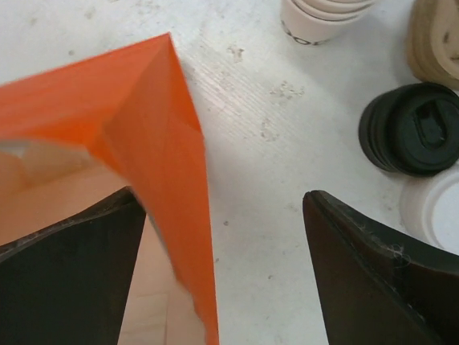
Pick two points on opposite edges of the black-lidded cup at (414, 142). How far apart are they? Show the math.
Physical span ≈ 8.5 cm
Edge pixels: (414, 84), (414, 175)
Span in pixels = 175 - 84 = 91 px
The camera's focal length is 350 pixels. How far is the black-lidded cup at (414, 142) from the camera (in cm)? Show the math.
Distance from the camera = focal length · physical span / span in pixels = 350 · 8.5 / 91 = 32.7 cm
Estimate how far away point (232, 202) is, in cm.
38.8
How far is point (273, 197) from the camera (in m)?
0.386
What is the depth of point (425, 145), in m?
0.317
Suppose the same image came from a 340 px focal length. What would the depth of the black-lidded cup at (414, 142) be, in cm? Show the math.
Distance from the camera = focal length · physical span / span in pixels = 340 · 8.5 / 91 = 31.8 cm
